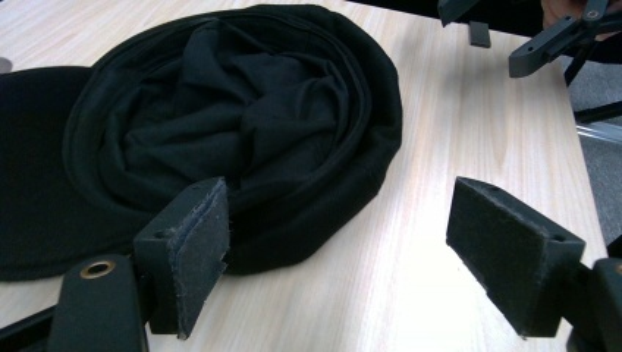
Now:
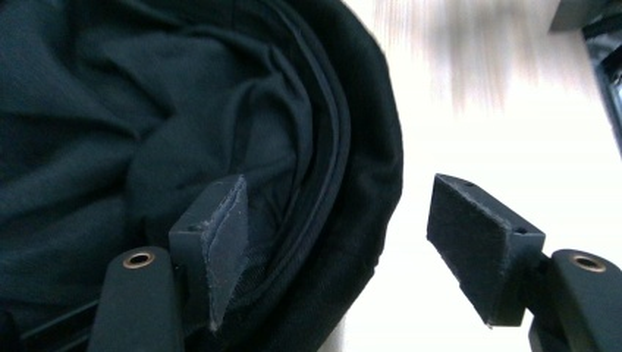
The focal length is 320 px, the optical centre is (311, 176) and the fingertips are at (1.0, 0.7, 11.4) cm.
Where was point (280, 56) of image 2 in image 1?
[333, 66]
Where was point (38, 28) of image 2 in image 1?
[208, 42]
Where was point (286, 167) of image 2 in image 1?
[330, 126]
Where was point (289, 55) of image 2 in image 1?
[338, 67]
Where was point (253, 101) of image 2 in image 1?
[314, 89]
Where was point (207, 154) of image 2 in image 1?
[285, 114]
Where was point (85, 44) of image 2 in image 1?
[220, 58]
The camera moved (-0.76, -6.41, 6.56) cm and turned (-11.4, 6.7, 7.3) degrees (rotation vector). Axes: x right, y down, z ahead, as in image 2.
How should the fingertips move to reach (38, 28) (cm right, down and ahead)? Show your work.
Match in image 1: (208, 42)
Lens distortion: small
Without the rotation = (208, 42) rotated by (11.4, -6.7, -7.3) degrees = (126, -31)
Disparity in x = 126 - 38 = 88 px
Pixels from centre = 126 - 311 = -185 px
Depth = (focal length · move right - pixels from centre · move ahead) / disparity = (320 · (-0.76) - (-185) · 6.56) / 88 = (-243.2 - (-1213.6)) / 88 = 970.4 / 88 = 11.0 cm
Right of the camera = (x - centre x) · depth / focal length = (38 - 311) · 11.0 / 320 = -9.4 cm
Down from the camera = (y - centre y) · depth / focal length = (28 - 176) · 11.0 / 320 = -5.1 cm
Offset = (right, down, depth) - fingertips = (-9.4, -5.1, 11.0) - (1.0, 0.7, 11.4) = (-10.4, -5.8, -0.4) cm
Would closing now pinch that exact spot? no
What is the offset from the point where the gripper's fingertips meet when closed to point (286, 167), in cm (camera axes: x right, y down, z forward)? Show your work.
Match in image 1: (330, 126)
Lens distortion: small
Without the rotation = (330, 126) rotated by (11.4, -6.7, -7.3) degrees = (281, 58)
Disparity in y = 58 - 167 = -109 px
Pixels from centre = 58 - 176 = -118 px
Depth = (focal length · move down - pixels from centre · move ahead) / disparity = (320 · (-6.41) - (-118) · 6.56) / (-109) = (-2051.2 - (-774.08)) / (-109) = -1277.12 / (-109) = 11.7 cm
Right of the camera = (x - centre x) · depth / focal length = (286 - 311) · 11.7 / 320 = -0.9 cm
Down from the camera = (y - centre y) · depth / focal length = (167 - 176) · 11.7 / 320 = -0.3 cm
Offset = (right, down, depth) - fingertips = (-0.9, -0.3, 11.7) - (1.0, 0.7, 11.4) = (-1.9, -1.0, 0.3) cm
Would closing now pinch that exact spot? maybe
